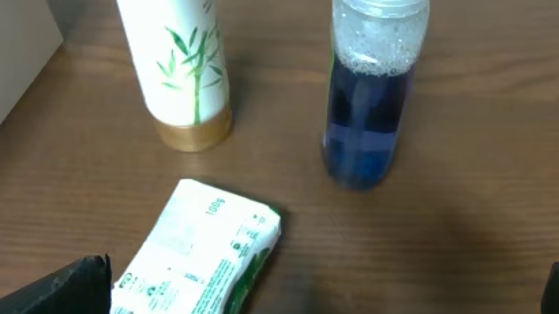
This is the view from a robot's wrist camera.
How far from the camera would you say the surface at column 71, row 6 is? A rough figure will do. 15 in
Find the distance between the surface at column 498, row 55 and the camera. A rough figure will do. 13 in
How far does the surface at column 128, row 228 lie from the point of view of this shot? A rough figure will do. 10 in
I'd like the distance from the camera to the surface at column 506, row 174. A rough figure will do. 10 in
